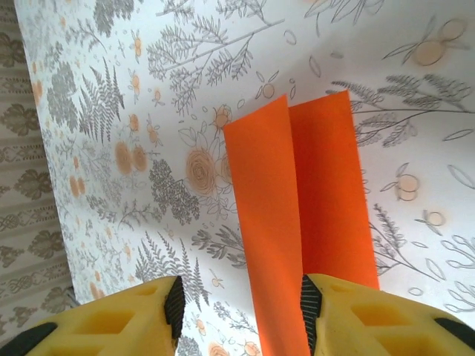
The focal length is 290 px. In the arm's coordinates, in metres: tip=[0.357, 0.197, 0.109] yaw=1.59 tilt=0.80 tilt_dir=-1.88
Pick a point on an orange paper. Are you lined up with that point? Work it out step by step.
Orange paper: pixel (297, 181)
Where the gripper would land if lowered vertically: (361, 214)
Offset right in the image ≈ -0.041 m
Offset up in the image ≈ 0.014 m
Image right, in the arm's axes = (cos(yaw), sin(yaw)) = (cos(1.59), sin(1.59)) = (-0.019, 1.000)
Image up, in the arm's axes = (-sin(yaw), cos(yaw)) = (-1.000, -0.019)
Move = offset right × image right + offset up × image up = -0.041 × (-0.019, 1.000) + 0.014 × (-1.000, -0.019) = (-0.013, -0.041) m
New position = tip + move = (0.357, 0.197) + (-0.013, -0.041) = (0.344, 0.156) m
Distance to move = √((-0.013)² + (-0.041)²) = 0.043 m
Lined up (within 0.02 m)? 0.043 ≥ 0.02, so no
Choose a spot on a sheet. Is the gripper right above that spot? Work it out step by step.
Sheet: pixel (141, 81)
Where the gripper would land if lowered vertically: (361, 214)
Offset right in the image ≈ -0.224 m
Offset up in the image ≈ 0.092 m
Image right, in the arm's axes = (cos(yaw), sin(yaw)) = (cos(1.59), sin(1.59)) = (-0.019, 1.000)
Image up, in the arm's axes = (-sin(yaw), cos(yaw)) = (-1.000, -0.019)
Move = offset right × image right + offset up × image up = -0.224 × (-0.019, 1.000) + 0.092 × (-1.000, -0.019) = (-0.088, -0.226) m
New position = tip + move = (0.357, 0.197) + (-0.088, -0.226) = (0.269, -0.029) m
Distance to move = √((-0.088)² + (-0.226)²) = 0.243 m
Lined up (within 0.02 m)? 0.243 ≥ 0.02, so no
